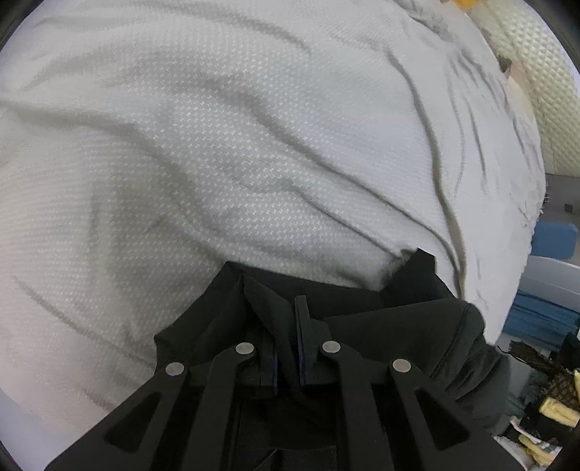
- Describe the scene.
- A pale, wrinkled, textured cloth fills most of the view, with a dark gripper reaching in from the bottom. A crumpled piece of black fabric lies at the gripper's fingers. Some blue and patterned items are partly visible along the right edge.
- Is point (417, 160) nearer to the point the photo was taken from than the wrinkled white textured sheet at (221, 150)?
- No.
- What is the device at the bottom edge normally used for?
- It is a gripper, used for grasping and moving objects.
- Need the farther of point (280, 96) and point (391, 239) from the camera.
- Point (391, 239).
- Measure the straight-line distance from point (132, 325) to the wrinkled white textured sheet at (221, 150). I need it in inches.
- 6.8 in.
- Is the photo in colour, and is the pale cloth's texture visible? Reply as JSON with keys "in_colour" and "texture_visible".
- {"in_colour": true, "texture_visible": true}
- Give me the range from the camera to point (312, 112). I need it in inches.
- 7.6 in.
